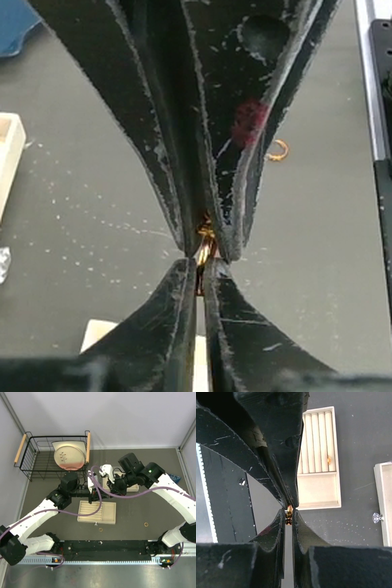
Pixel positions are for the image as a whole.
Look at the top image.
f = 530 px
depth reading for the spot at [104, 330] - 36.3 centimetres
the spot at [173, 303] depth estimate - 10.7 centimetres
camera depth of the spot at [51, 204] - 44.3 centimetres
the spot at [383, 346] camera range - 39.1 centimetres
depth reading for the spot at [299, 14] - 7.1 centimetres
